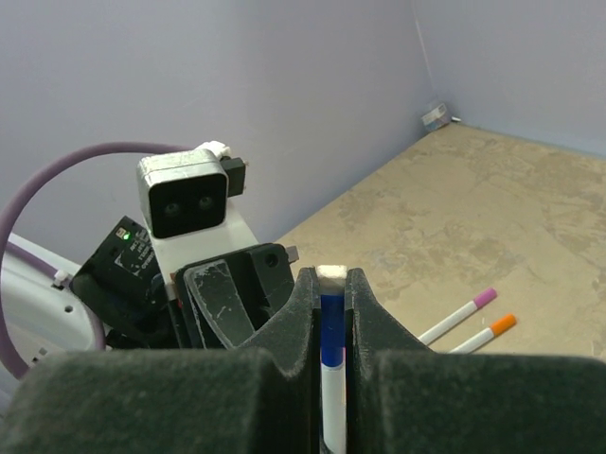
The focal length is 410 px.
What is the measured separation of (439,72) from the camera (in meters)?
0.824

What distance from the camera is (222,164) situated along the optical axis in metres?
0.235

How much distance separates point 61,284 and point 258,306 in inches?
7.19

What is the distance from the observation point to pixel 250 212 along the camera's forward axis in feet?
2.654

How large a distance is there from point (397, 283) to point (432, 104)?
1.569 ft

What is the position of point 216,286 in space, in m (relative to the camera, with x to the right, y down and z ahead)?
(-0.044, 0.030, 0.213)

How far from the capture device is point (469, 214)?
614 millimetres

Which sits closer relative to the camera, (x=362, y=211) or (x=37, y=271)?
(x=37, y=271)

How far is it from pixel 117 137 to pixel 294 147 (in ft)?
0.997

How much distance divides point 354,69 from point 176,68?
1.073 ft

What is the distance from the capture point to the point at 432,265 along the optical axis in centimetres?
57.1

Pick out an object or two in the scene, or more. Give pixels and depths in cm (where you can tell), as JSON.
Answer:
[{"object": "pink cap", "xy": [484, 297], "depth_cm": 48.4}, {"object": "orange cap", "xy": [503, 324], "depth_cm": 44.5}, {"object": "blue cap", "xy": [332, 326]}]

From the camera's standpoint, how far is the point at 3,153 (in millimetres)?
620

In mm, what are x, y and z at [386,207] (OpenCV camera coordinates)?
(150, -34, 721)

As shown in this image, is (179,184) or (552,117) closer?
(179,184)

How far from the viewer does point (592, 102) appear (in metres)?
0.566

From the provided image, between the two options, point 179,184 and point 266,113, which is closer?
point 179,184

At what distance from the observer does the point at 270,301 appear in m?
0.219
